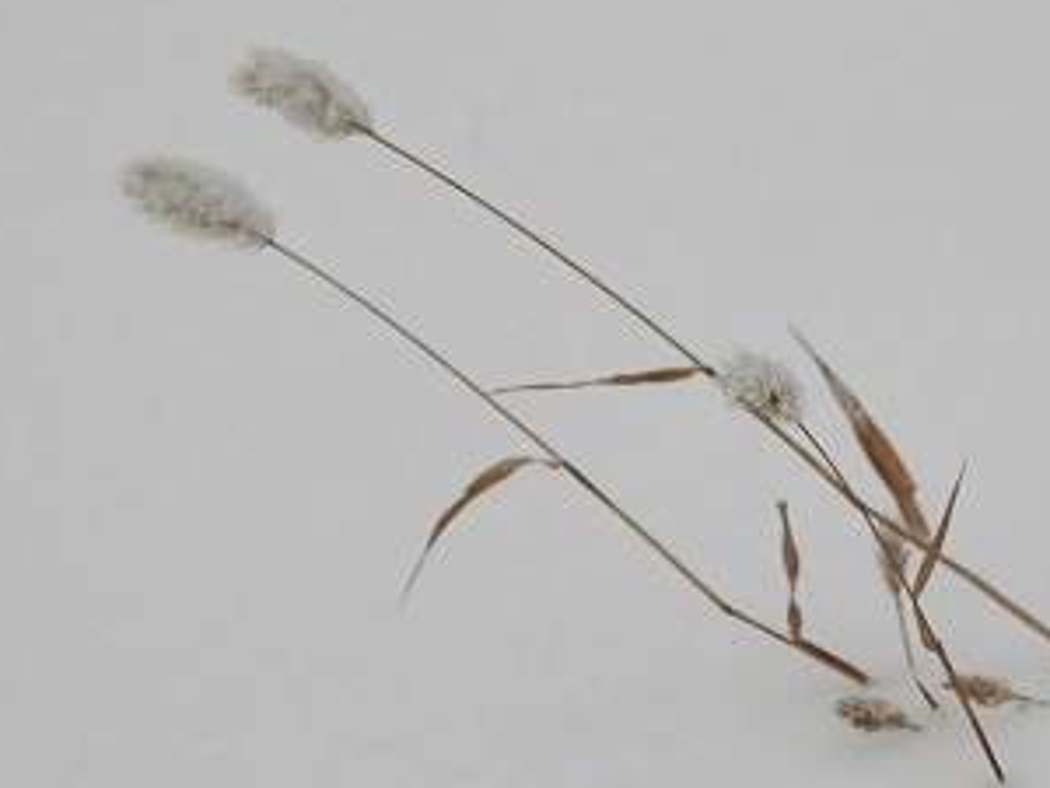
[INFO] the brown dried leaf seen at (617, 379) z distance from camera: 0.35m
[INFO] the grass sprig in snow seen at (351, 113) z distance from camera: 0.35m
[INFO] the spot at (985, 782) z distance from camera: 0.37m
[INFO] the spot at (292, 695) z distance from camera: 0.44m
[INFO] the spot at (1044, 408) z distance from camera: 0.50m
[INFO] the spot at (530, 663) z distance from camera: 0.44m
